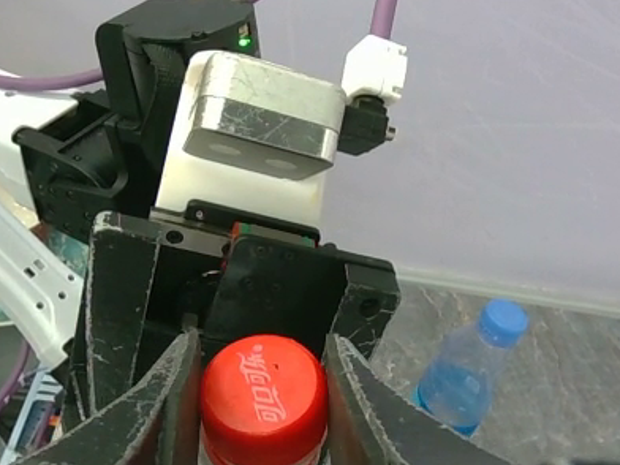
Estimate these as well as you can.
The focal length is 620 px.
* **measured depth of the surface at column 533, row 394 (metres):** 0.690
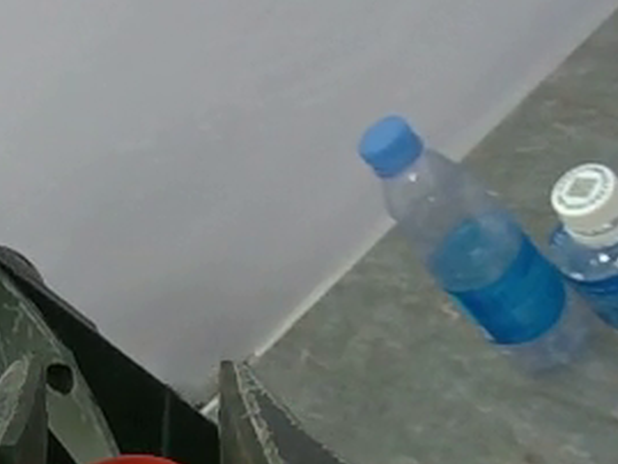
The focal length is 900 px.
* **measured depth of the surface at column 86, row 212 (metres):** 0.794
